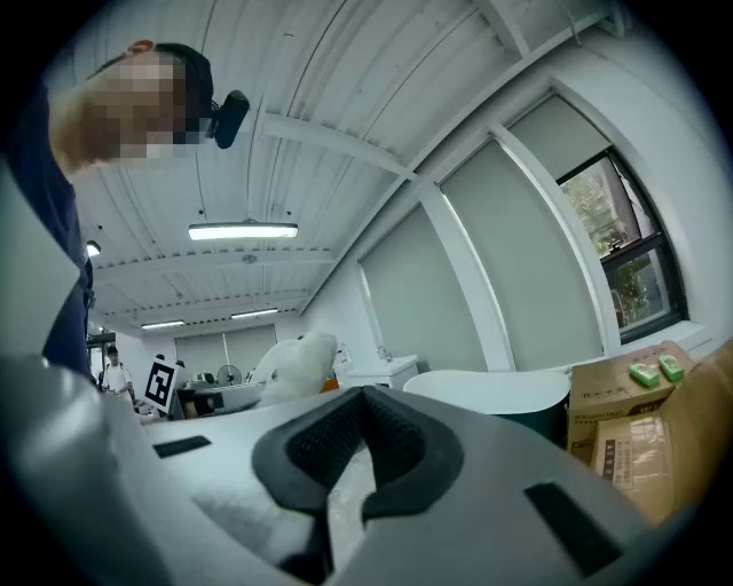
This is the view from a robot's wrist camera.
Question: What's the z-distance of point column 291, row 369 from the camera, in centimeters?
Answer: It's roughly 22.2cm from the lens.

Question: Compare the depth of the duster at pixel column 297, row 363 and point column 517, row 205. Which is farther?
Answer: Point column 517, row 205 sits farther back.

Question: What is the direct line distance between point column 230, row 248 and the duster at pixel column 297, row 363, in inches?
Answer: Close to 104.8in.

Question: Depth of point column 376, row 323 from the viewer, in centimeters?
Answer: I'd estimate 274.8cm.

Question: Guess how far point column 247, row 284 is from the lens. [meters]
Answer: Its depth is about 3.065m.

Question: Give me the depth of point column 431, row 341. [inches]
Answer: It's 77.9in away.

